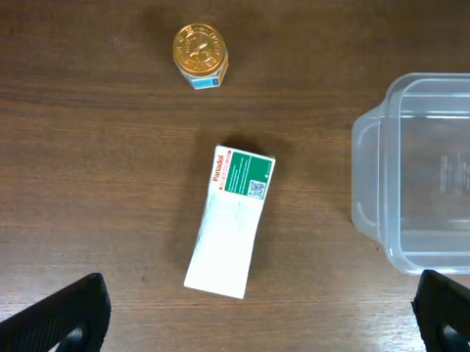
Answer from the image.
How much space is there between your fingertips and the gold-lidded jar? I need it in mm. 199 mm
